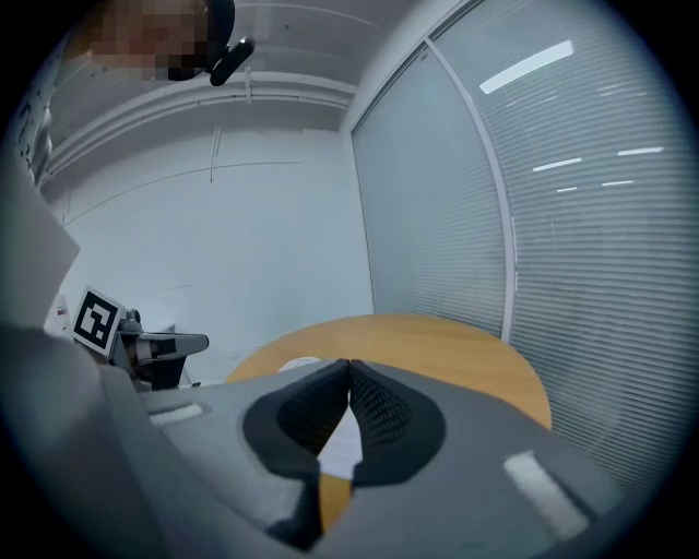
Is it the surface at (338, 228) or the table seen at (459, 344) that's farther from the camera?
the surface at (338, 228)

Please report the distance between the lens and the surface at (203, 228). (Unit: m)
1.161 m

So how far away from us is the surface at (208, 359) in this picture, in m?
1.194 m

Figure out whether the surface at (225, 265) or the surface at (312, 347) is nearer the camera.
the surface at (312, 347)

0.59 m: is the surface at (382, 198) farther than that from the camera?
yes

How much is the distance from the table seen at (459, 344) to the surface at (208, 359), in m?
1.962 m

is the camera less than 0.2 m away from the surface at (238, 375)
no

